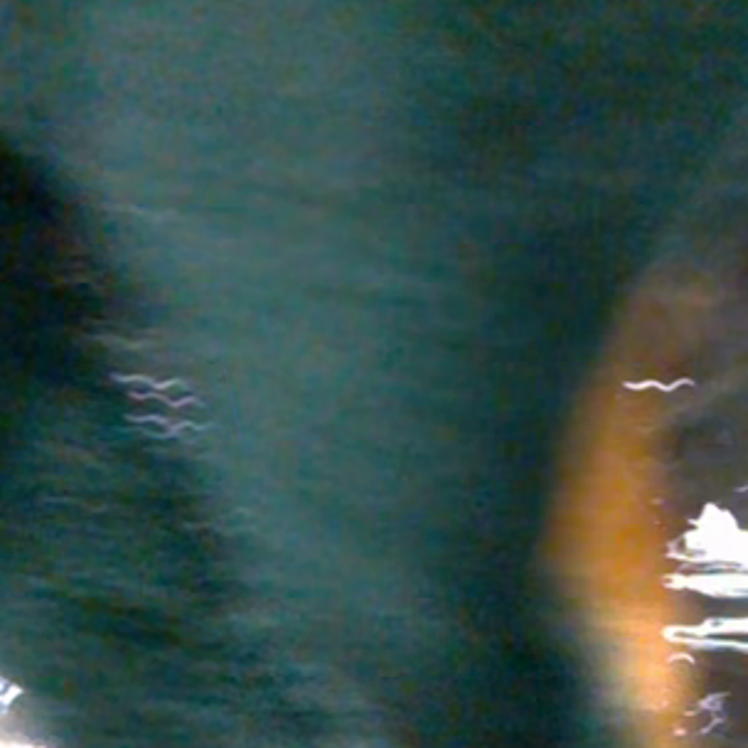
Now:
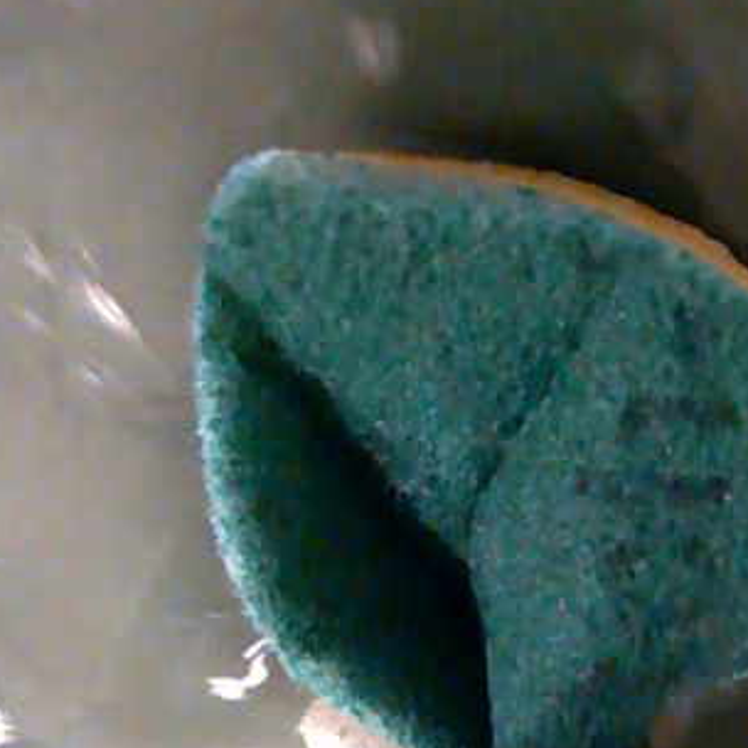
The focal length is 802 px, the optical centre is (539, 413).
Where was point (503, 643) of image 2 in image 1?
moved
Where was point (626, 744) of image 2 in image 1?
on the gripper
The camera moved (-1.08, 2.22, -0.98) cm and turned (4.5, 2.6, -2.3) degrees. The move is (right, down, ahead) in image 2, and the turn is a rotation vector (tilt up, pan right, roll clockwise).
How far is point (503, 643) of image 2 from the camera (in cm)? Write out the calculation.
In image 1: it moved, so can't triangulate
Estimated depth: about 7.5 cm
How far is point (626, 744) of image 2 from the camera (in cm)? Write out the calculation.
In image 1: it moves with the camera, so can't triangulate
Estimated depth: about 7.0 cm
